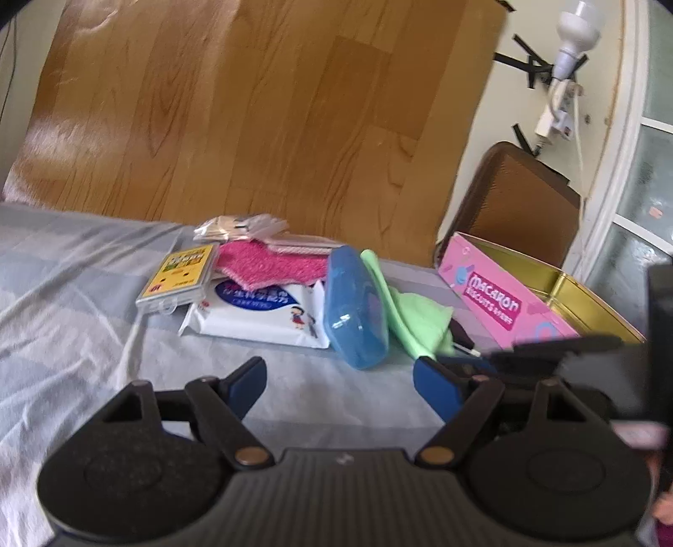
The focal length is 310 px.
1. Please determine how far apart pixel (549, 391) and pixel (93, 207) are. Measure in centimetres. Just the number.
51
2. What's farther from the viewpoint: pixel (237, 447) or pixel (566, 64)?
pixel (566, 64)
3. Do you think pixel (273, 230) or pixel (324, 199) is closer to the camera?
pixel (273, 230)
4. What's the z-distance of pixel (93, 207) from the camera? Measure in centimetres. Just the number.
33
